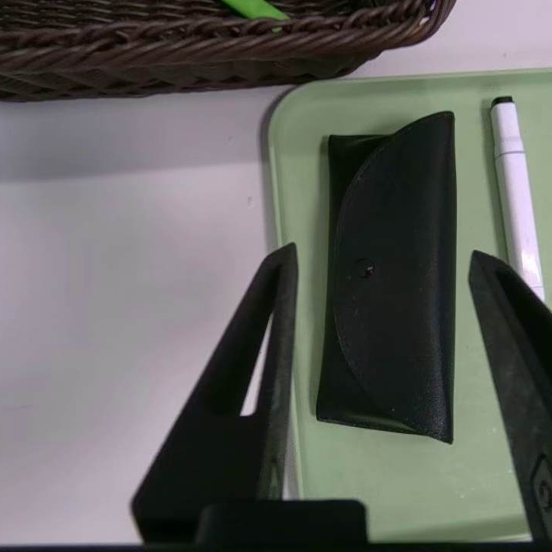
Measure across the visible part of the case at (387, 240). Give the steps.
Actual span: about 15.6 cm
Opposite edges: (384, 430), (390, 134)
Span in the image = sqrt((390 - 384)^2 + (430 - 134)^2) = 296 px
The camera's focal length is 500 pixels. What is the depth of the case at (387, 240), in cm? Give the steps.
Depth = focal length * actual span / span in the image = 500 * 15.6 / 296 = 26.4 cm
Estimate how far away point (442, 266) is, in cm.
25.1
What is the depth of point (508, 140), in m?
0.291
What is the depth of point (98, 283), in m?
0.280
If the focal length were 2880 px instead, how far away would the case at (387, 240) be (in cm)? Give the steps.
Depth = focal length * actual span / span in the image = 2880 * 15.6 / 296 = 151.8 cm
